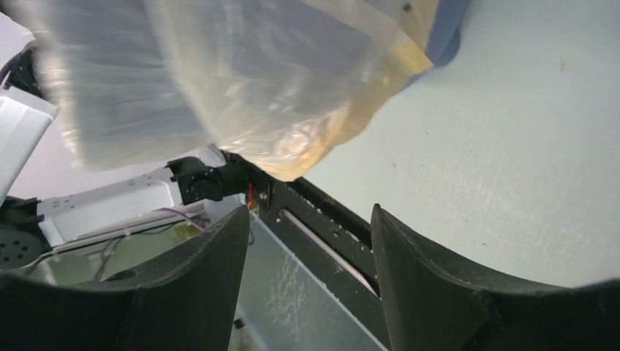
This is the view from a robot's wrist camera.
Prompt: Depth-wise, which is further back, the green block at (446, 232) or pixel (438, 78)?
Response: Not in view

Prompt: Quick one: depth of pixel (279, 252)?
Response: ~60.8 cm

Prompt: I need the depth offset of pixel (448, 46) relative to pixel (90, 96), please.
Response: ~14.9 cm

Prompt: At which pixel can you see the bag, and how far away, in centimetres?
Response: (241, 80), 13.3 cm

